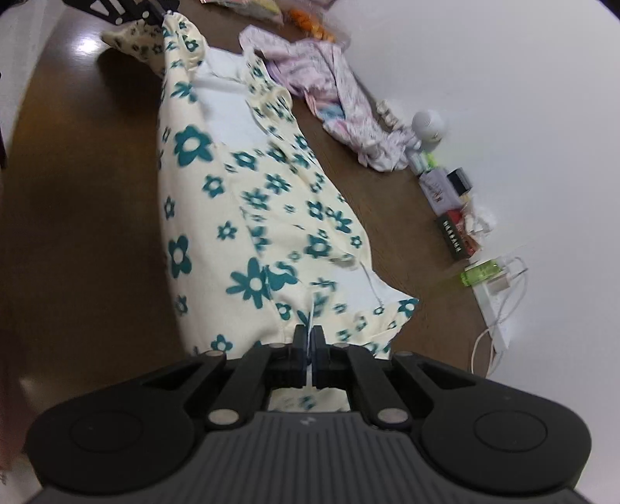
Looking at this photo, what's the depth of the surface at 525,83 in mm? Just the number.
430
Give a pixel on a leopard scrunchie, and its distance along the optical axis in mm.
no leopard scrunchie in this image
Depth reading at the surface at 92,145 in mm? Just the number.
209
